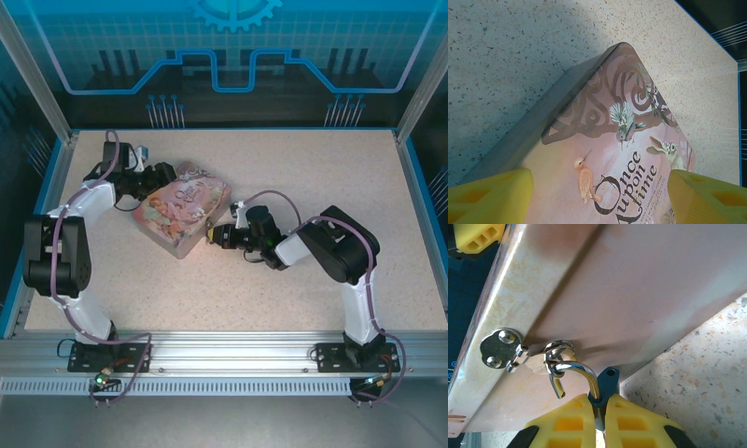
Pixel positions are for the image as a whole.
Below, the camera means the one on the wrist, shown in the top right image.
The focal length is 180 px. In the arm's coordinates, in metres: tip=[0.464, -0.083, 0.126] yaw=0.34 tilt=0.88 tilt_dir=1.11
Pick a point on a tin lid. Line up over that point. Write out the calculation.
Tin lid: at (602, 140)
Where the gripper would land: (571, 169)
Offset right in the image ≈ 0.026 m
Offset up in the image ≈ 0.016 m
Image right, in the arm's axes = (cos(yaw), sin(yaw)) = (cos(0.34), sin(0.34)) = (0.943, 0.333)
Image up, in the arm's axes = (-sin(yaw), cos(yaw)) = (-0.333, 0.943)
Move = offset right × image right + offset up × image up = 0.026 × (0.943, 0.333) + 0.016 × (-0.333, 0.943) = (0.019, 0.024) m
Target = tip + move = (0.464, -0.083) + (0.019, 0.024) = (0.483, -0.059) m
Distance to move = √(0.019² + 0.024²) = 0.031 m
Lined up before the move (within 0.02 m)? 0.031 ≥ 0.02, so no
